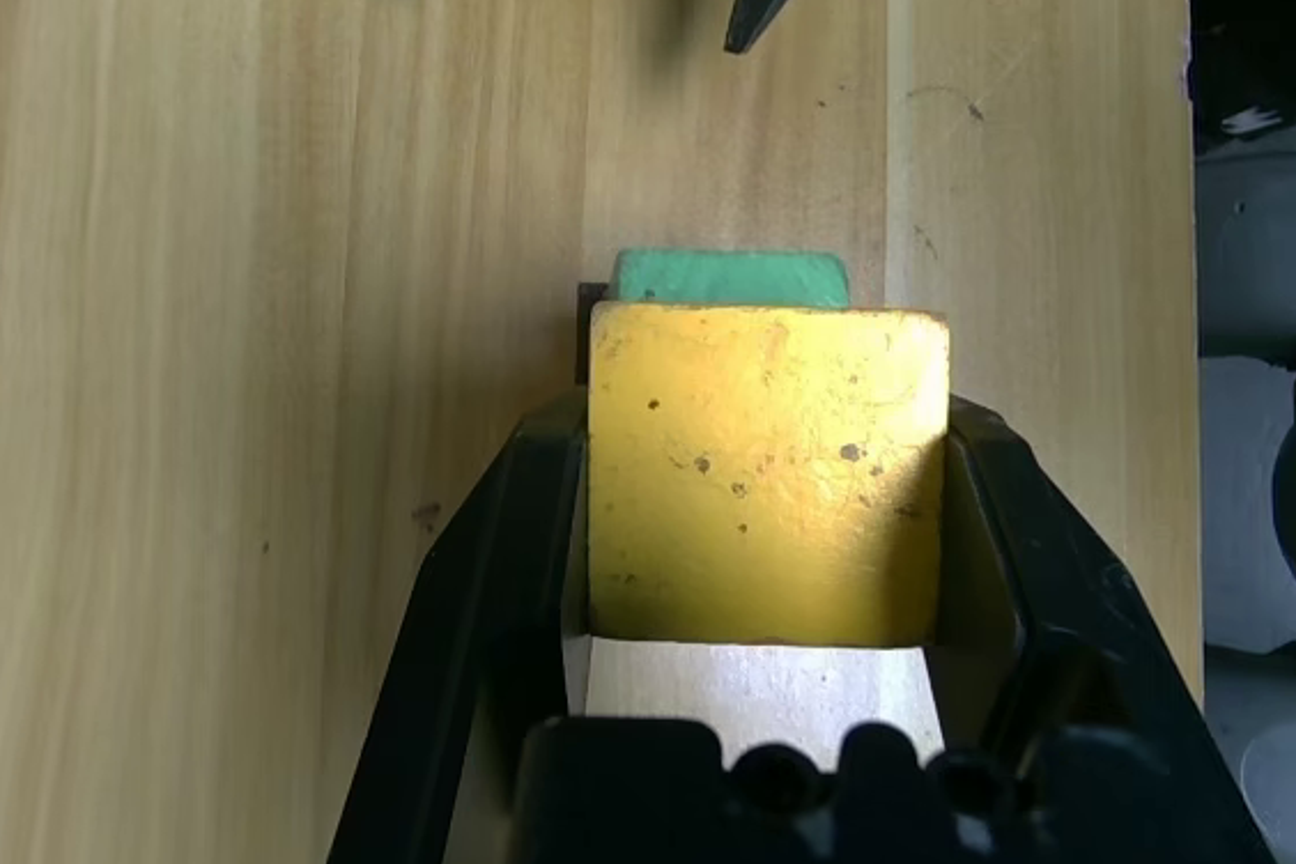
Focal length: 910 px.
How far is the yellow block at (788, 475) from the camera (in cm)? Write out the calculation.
Real size ~ 4.0 cm
Edge pixels: (592, 470), (941, 480)
Apparent size = sqrt((941 - 592)**2 + (480 - 470)**2) = 349 px
Depth = focal length * real size / apparent size = 910 * 4.0 / 349 = 10.4 cm
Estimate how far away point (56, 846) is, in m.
0.202
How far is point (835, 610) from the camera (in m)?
0.103
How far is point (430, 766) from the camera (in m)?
0.066
